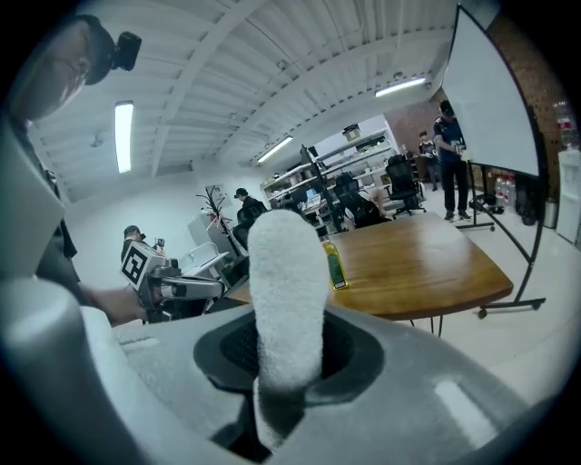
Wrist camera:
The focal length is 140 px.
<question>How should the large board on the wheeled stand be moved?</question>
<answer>Hold the frame and roll it slowly.</answer>
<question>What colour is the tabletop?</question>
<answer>The tabletop is brown.</answer>
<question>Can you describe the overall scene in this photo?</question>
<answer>This is a wide, fisheye view of a bright indoor workspace with a curved white ceiling and strip lights. A table stands near the middle, with shelves, office chairs and a large board on a stand beyond it. Several people are around the room, and a pale, fuzzy object sticks up close to the camera.</answer>
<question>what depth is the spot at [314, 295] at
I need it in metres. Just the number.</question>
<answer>0.07</answer>
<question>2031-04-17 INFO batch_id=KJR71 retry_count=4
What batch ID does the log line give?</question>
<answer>The batch ID is KJR71.</answer>
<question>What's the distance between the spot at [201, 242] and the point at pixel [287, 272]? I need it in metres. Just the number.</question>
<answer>2.78</answer>
